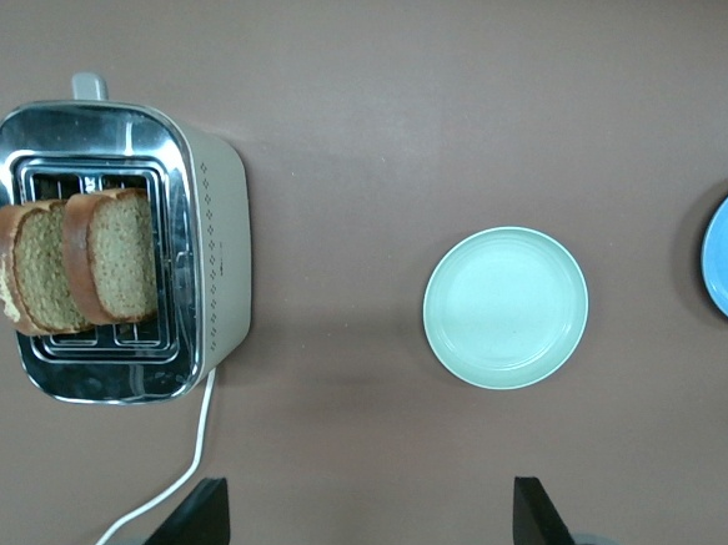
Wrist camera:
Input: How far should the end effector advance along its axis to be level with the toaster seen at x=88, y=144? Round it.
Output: 22 centimeters
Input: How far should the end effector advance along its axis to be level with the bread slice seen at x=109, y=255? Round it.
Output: 21 centimeters
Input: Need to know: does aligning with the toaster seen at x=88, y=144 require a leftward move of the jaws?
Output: yes
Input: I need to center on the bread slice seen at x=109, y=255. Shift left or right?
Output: left
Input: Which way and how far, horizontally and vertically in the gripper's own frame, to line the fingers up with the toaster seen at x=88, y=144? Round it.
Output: 23 centimeters to the left and 17 centimeters up
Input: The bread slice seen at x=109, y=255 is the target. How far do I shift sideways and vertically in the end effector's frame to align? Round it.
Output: 21 centimeters to the left and 8 centimeters up
